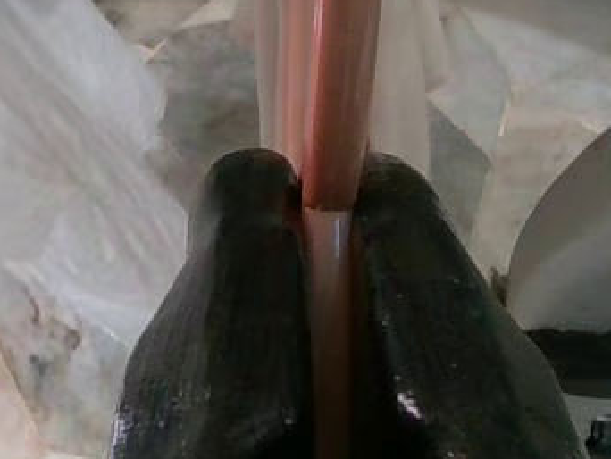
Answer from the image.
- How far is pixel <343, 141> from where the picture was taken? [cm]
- Roughly 7.9 centimeters.
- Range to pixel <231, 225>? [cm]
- The depth is 7.3 centimeters.
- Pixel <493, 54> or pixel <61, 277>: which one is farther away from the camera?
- The farther one is pixel <493, 54>.
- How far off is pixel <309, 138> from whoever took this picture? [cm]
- Roughly 7.9 centimeters from the viewpoint.
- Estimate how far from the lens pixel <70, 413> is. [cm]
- Approximately 82.4 centimeters.
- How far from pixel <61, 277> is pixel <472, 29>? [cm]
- Just about 67.8 centimeters.
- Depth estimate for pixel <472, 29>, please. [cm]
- Close to 99.7 centimeters.
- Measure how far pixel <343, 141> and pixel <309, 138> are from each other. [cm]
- It comes to 0.4 centimeters.
